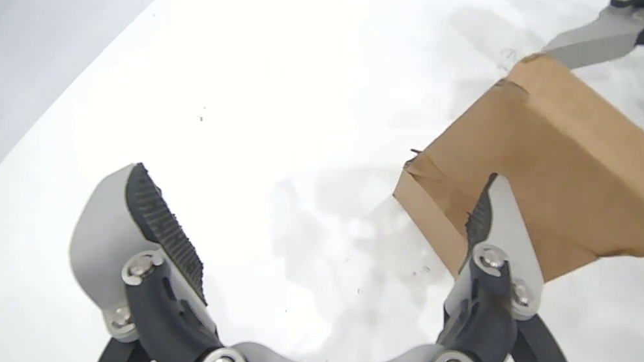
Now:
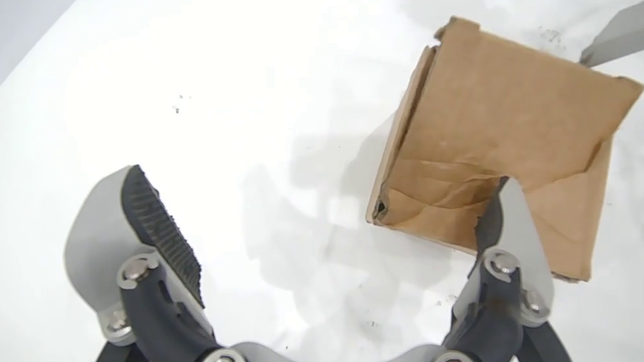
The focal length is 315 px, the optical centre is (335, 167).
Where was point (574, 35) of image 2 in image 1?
[529, 51]
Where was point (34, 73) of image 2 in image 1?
[86, 90]
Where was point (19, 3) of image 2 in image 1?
[55, 37]
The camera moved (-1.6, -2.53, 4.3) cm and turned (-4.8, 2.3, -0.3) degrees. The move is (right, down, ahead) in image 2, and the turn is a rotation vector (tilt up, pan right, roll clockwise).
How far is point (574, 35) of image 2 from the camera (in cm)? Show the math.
In image 1: (529, 51)
Lens distortion: too large to triangulate
Depth by eye ~ 21.5 cm
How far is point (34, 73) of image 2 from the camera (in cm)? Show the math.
In image 1: (86, 90)
Lens distortion: too large to triangulate
Depth by eye ~ 22.2 cm
